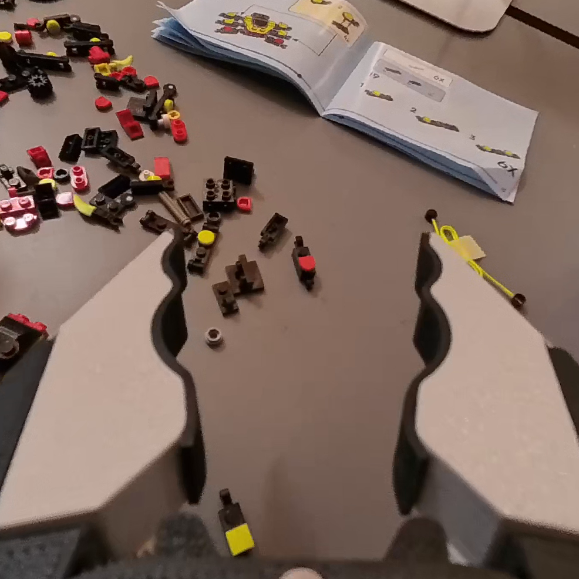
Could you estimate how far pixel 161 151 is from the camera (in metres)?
0.27

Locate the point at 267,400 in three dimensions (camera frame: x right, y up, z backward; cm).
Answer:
(-0.9, -4.8, -20.8)

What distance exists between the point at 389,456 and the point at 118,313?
0.483ft

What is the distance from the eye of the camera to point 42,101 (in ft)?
0.90

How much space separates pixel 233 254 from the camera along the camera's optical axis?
0.24 m

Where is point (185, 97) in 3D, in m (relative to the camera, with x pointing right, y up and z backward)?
(-0.065, 0.120, -0.294)

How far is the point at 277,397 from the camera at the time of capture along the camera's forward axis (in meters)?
0.21

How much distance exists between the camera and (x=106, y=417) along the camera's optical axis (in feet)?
0.25

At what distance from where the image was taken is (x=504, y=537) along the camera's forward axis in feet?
0.20

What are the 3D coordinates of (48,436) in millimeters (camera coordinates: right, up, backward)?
(-36, -22, -73)

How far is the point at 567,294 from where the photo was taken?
262 millimetres

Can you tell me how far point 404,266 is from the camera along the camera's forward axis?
10.02 inches

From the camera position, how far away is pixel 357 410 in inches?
8.33
